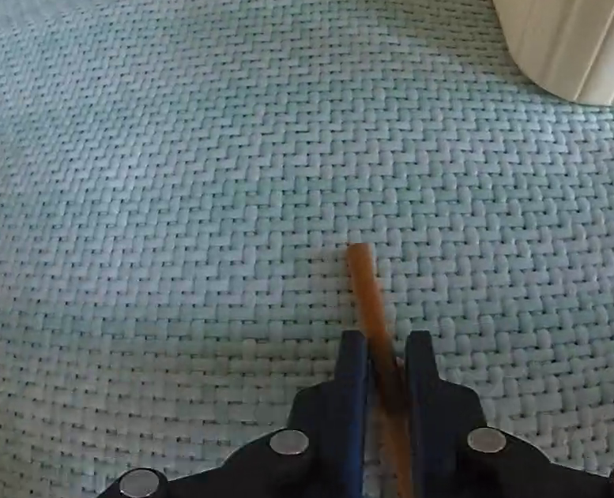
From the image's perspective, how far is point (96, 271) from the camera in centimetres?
15.2

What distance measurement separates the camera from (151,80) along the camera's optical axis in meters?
0.186

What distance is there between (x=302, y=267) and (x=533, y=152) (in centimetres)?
8.7

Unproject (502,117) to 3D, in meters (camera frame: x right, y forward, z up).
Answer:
(0.068, 0.159, 0.047)

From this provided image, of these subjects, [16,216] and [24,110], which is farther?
[24,110]

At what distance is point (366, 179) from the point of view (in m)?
0.154

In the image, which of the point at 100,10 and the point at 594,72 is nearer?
the point at 594,72

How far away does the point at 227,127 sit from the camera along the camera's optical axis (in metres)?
0.170

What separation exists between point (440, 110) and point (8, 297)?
169mm

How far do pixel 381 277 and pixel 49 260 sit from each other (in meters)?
0.114

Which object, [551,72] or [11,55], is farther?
[11,55]

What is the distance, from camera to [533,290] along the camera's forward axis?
0.131 meters

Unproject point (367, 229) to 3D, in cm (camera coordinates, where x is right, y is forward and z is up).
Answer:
(1.8, 14.6, 0.6)

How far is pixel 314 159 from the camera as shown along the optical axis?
0.159 m

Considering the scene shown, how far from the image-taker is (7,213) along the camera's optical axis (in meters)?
0.167

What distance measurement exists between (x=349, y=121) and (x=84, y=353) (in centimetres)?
11.7

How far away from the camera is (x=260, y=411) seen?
0.127 meters

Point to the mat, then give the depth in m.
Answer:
(148, 95), 0.183 m
